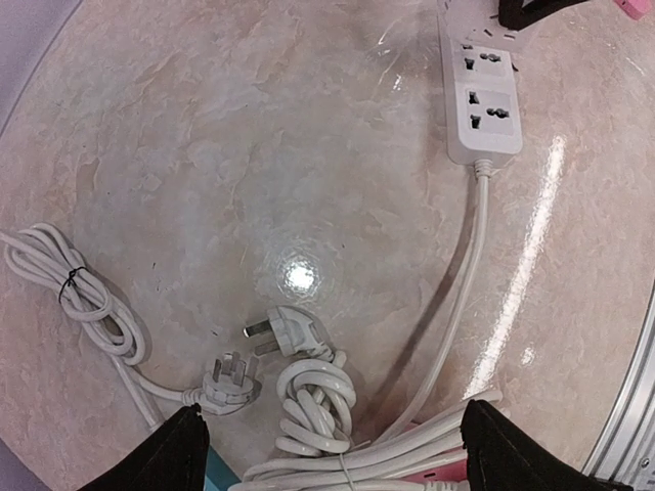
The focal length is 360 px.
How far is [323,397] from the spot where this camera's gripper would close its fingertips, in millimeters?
117

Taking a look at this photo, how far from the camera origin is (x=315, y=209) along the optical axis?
0.258 metres

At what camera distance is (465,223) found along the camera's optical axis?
248 millimetres

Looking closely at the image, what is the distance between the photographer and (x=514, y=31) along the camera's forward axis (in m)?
0.164

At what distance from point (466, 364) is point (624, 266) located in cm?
16.5

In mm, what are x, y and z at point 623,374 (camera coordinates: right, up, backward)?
(250, -109, -221)

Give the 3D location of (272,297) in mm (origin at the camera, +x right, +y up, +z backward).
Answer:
(-40, -36, -253)

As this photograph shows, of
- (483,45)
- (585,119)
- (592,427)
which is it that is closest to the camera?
(483,45)

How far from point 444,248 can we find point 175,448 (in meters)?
0.216

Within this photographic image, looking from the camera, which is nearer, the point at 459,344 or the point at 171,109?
the point at 459,344

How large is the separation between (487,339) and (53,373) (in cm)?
38.0

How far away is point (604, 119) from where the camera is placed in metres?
0.248

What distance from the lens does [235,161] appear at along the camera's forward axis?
0.876ft

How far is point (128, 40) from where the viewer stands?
29.6cm

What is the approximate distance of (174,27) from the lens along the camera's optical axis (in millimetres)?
292

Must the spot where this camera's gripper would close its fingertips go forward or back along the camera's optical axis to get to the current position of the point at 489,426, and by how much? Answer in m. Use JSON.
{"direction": "back", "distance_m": 0.018}

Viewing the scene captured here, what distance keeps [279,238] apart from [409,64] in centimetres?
17.6

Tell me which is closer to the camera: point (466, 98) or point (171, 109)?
point (466, 98)

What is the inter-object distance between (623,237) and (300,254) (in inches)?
10.65

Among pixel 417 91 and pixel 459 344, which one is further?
pixel 417 91

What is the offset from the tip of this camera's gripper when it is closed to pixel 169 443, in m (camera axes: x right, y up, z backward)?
(-0.039, 0.004, 0.023)

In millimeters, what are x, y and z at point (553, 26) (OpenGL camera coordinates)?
(222, 217, -262)

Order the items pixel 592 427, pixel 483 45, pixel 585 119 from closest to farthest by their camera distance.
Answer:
pixel 483 45 < pixel 592 427 < pixel 585 119

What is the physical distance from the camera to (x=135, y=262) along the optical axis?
26.4 cm

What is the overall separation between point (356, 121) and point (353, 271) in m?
0.113

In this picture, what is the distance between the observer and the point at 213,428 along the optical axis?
244 mm

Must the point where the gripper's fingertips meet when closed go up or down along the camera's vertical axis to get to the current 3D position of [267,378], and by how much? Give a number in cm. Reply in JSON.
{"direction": "down", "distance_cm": 4.5}
